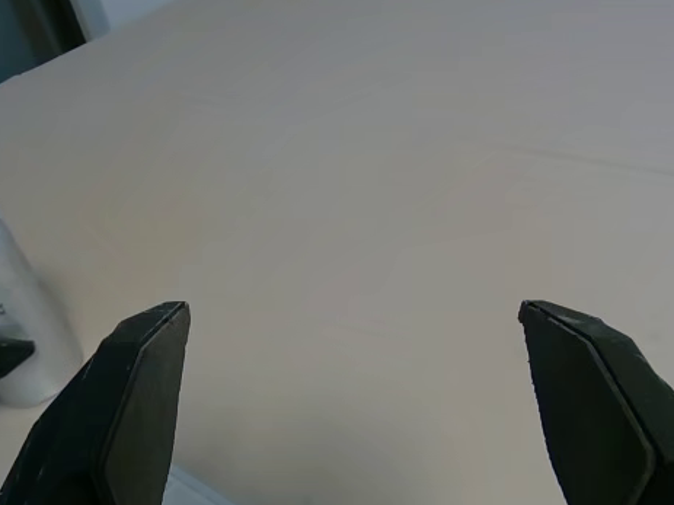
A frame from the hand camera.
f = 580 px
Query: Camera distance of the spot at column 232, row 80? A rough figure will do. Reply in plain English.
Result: From the viewpoint of this photo, the spot at column 232, row 80 is 0.66 m away.
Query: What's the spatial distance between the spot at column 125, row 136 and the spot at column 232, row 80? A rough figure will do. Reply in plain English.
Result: The estimated distance from the spot at column 232, row 80 to the spot at column 125, row 136 is 0.15 m.
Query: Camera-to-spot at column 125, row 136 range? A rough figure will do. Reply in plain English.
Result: From the viewpoint of this photo, the spot at column 125, row 136 is 0.57 m away.
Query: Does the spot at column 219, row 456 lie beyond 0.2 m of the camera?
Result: yes
